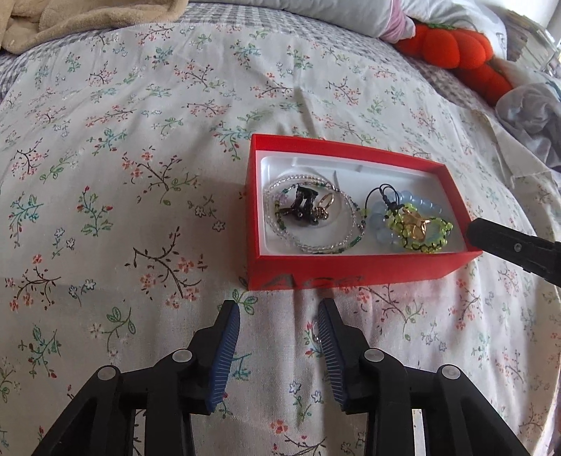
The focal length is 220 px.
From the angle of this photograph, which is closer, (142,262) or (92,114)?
(142,262)

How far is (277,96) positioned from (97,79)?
29.8 centimetres

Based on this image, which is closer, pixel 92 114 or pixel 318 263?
pixel 318 263

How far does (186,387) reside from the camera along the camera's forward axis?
0.064 meters

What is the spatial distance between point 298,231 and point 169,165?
132 millimetres

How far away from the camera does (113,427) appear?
0.042 meters

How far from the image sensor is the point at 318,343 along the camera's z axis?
17.0 centimetres

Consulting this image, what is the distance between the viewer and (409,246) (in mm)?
157

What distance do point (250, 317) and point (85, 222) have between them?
15.1cm

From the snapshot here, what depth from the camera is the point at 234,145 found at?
0.226m

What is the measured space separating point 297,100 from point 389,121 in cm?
15.1

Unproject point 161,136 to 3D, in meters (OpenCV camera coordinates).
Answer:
(-0.119, -0.098, 0.221)

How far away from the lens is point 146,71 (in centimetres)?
29.0

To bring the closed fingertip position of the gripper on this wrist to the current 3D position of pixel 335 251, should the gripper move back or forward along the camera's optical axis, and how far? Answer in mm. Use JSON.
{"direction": "forward", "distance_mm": 25}

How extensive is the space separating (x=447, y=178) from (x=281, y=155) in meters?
0.155

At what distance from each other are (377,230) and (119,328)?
0.614 feet

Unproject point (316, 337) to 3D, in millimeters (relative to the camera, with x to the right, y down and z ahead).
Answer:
(25, 71, 171)

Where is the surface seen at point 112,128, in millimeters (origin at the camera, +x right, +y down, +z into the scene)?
(-179, -114, 210)

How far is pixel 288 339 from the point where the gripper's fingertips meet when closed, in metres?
0.049

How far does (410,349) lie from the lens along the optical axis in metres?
0.170

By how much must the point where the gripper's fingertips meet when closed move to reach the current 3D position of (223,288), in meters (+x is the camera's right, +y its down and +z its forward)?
(-0.039, 0.001, 0.038)

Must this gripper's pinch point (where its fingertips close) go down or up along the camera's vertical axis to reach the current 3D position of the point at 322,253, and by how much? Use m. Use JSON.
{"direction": "up", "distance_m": 0.025}

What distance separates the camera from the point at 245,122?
0.826 feet

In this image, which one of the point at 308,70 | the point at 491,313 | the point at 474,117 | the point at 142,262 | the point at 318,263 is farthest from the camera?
the point at 474,117

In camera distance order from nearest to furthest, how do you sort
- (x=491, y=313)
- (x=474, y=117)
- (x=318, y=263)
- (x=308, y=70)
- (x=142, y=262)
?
1. (x=318, y=263)
2. (x=142, y=262)
3. (x=491, y=313)
4. (x=308, y=70)
5. (x=474, y=117)

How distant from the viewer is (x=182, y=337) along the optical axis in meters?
0.147

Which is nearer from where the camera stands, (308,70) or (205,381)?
(205,381)
